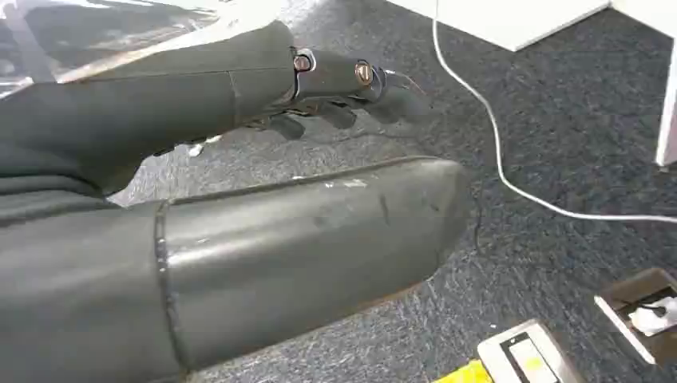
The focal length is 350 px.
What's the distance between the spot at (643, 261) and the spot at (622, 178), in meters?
Roughly 0.172 meters in a straight line.

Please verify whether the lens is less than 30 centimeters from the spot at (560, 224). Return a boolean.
false

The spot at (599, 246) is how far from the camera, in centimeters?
About 61.3 centimeters.

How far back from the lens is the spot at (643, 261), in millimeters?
Somewhere near 583 millimeters.

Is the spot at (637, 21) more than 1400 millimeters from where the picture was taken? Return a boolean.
false

